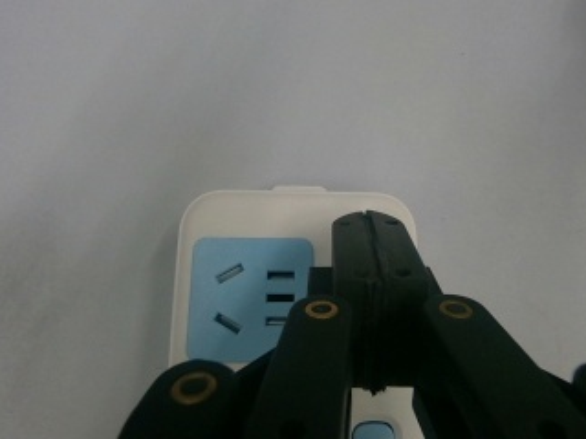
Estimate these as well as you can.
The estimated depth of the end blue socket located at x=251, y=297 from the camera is 12 centimeters.
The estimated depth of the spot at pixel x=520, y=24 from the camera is 17 centimeters.
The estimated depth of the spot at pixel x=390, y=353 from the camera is 7 centimeters.
